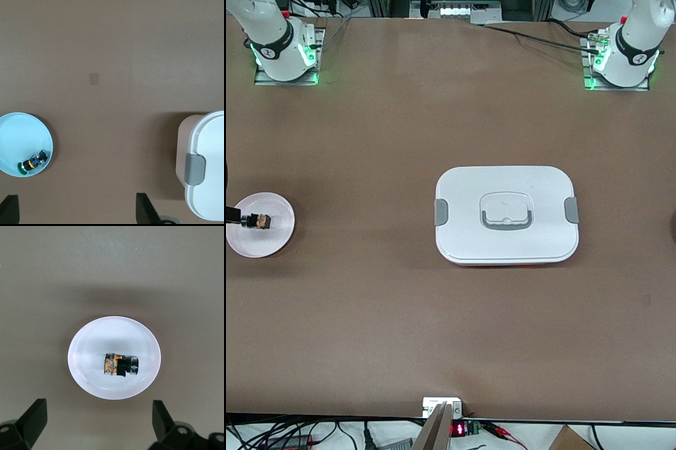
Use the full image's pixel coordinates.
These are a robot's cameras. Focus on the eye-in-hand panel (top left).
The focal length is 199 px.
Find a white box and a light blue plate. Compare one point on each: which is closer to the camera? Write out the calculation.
White box: pixel (222, 151), depth ≈ 38.9 cm
Light blue plate: pixel (10, 136), depth ≈ 56.2 cm
Compare the depths: 38.9 < 56.2
Answer: white box
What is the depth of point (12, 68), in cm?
53.6
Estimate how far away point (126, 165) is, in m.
0.564
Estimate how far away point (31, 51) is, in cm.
52.7
